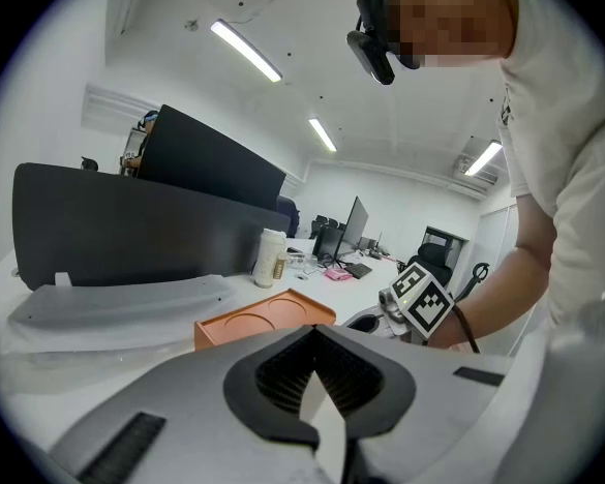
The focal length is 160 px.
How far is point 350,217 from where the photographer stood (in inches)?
33.46

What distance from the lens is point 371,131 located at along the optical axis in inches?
120.40

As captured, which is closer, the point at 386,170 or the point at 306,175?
the point at 386,170

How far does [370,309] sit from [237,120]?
394.1 cm

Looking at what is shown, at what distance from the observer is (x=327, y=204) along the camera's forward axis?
14.649 feet

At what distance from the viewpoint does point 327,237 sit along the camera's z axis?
1079 mm

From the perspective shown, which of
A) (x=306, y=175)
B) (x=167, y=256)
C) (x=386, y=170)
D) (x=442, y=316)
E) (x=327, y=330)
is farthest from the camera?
(x=306, y=175)

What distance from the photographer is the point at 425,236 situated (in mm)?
3368

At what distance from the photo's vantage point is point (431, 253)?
1.048 meters

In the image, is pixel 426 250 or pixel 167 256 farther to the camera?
pixel 426 250

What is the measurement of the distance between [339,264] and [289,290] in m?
0.815

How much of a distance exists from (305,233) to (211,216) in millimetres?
4490

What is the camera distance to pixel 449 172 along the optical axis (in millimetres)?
2765

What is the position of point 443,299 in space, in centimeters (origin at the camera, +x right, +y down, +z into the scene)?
(18.8, 7.8, 15.7)

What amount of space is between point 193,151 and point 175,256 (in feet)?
1.089

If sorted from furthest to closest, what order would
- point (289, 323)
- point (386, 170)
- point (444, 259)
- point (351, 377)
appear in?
point (386, 170)
point (444, 259)
point (289, 323)
point (351, 377)

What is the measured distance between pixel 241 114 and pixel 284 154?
5.049ft

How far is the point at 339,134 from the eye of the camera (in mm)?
3581

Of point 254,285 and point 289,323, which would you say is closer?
point 289,323

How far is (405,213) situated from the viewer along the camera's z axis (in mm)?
3444

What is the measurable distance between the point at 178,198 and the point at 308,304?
0.406 meters

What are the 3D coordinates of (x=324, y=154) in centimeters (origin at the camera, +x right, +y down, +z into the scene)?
(64.3, -270.6, 443.7)

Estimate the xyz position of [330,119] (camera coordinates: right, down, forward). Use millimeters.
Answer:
(614, -2881, 3086)
